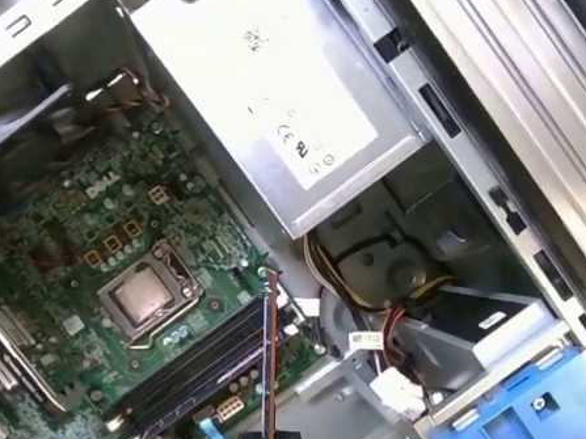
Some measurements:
Input: the processor socket at (x=157, y=287) how wide
Roughly is fine.
Output: It measures about 67mm.
Input: Give me the depth of the processor socket at (x=157, y=287). Roughly is fine.
Output: Its depth is about 384mm.
Input: Estimate the distance that separates the motherboard at (x=91, y=307) and the processor socket at (x=157, y=287). Roughly is fine.
Output: 53mm or so.
